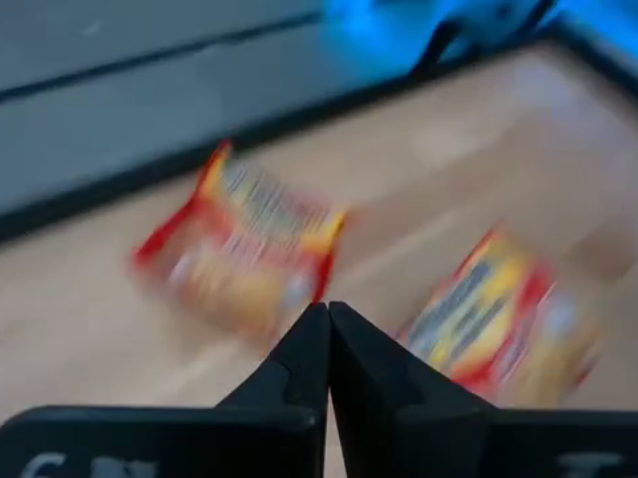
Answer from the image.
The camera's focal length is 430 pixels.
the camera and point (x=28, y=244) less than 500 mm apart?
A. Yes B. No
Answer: A
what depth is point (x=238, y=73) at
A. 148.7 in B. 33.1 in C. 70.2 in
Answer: C
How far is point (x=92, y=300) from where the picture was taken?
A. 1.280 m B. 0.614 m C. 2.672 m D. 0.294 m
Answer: D
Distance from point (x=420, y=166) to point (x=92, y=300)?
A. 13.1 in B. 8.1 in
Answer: A
